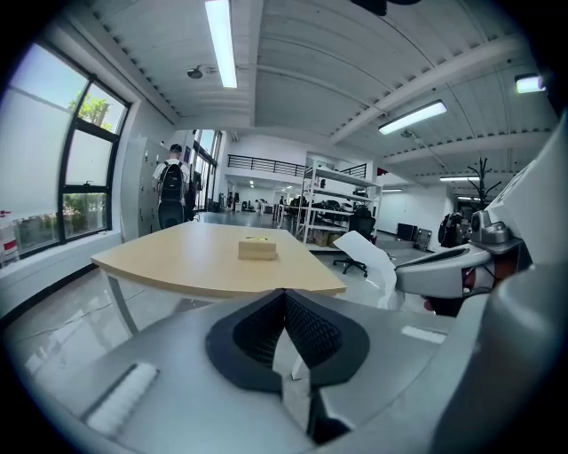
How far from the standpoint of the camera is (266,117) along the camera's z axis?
2.327 metres

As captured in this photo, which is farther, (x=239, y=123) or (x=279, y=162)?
(x=279, y=162)

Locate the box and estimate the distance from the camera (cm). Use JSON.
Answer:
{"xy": [257, 250], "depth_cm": 55.2}

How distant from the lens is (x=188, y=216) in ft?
9.424

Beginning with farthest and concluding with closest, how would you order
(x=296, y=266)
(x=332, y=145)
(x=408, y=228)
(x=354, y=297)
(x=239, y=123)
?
(x=408, y=228)
(x=332, y=145)
(x=239, y=123)
(x=354, y=297)
(x=296, y=266)

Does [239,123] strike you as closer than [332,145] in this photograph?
Yes

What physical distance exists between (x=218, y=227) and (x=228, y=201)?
4.537 m

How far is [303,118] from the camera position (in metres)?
2.264

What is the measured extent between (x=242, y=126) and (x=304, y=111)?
129.7 centimetres

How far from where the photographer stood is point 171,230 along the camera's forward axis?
75.9 cm

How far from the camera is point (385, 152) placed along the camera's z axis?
2.801m

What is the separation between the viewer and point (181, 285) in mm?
318

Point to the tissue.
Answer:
(368, 259)

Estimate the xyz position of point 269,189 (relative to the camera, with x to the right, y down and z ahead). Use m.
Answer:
(-0.579, -1.544, 5.455)

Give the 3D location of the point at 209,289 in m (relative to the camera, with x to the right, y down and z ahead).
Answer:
(-0.212, 0.182, 0.334)

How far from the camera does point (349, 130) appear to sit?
2179 mm

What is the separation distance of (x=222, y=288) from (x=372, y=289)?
2.125 metres

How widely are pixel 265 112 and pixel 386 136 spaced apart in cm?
257.5

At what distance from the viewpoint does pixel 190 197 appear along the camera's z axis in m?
2.754
